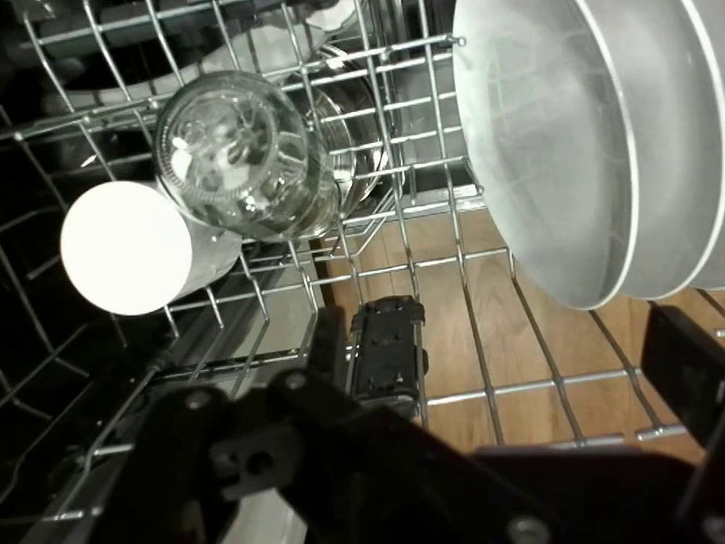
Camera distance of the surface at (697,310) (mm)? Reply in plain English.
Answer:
Depth: 1047 mm.
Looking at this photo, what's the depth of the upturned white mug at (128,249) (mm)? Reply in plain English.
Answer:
I'd say 344 mm.
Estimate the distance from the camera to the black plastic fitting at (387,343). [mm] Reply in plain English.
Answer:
The camera is 397 mm from the black plastic fitting at (387,343).
